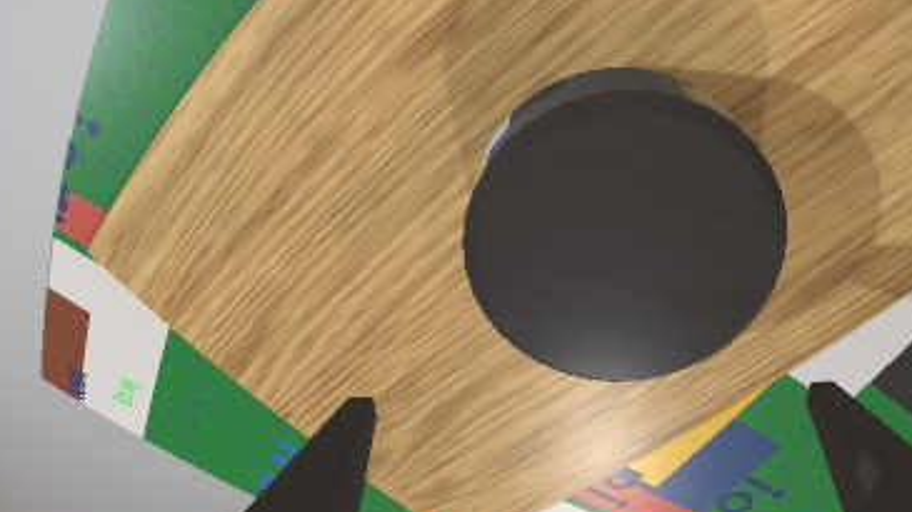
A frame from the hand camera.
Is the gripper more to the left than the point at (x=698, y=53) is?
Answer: Yep.
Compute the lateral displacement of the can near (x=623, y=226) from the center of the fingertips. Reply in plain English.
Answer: 10 mm right.
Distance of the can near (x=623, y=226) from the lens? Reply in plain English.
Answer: Estimated at 152 mm.
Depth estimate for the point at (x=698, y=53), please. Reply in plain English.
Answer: Its depth is about 160 mm.
